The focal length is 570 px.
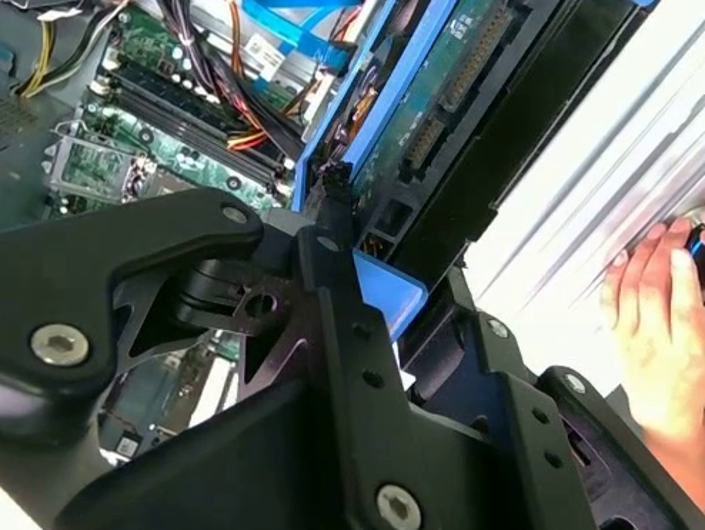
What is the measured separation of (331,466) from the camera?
0.068 meters

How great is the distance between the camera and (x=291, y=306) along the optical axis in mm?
111

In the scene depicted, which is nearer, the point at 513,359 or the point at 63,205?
the point at 513,359

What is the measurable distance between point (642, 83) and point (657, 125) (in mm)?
36

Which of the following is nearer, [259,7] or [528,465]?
[528,465]

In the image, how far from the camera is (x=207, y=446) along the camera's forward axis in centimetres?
6.7

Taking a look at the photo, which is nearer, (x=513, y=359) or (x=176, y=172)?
(x=513, y=359)

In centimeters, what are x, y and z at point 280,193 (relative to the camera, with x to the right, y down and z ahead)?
(-5.6, -5.5, 44.1)

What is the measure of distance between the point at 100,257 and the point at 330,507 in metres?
0.048

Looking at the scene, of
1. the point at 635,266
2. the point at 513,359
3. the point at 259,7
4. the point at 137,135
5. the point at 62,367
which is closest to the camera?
the point at 62,367

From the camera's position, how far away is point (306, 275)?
0.104m

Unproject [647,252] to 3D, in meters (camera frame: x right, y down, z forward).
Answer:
(0.238, -0.010, 0.462)

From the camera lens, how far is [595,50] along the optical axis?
0.107 m

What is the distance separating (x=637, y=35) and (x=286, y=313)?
397 mm

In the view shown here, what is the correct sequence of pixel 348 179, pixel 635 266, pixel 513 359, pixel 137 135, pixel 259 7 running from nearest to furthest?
pixel 513 359
pixel 348 179
pixel 259 7
pixel 137 135
pixel 635 266

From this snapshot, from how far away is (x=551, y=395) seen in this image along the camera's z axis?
0.377 feet

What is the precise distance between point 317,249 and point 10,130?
0.347 metres

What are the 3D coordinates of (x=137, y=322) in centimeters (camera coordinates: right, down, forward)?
(-3.7, 1.0, 9.7)

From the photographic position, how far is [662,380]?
48.1 centimetres

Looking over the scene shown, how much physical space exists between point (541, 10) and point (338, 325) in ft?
0.226

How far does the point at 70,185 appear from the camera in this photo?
0.436 metres

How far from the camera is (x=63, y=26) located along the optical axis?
0.402m
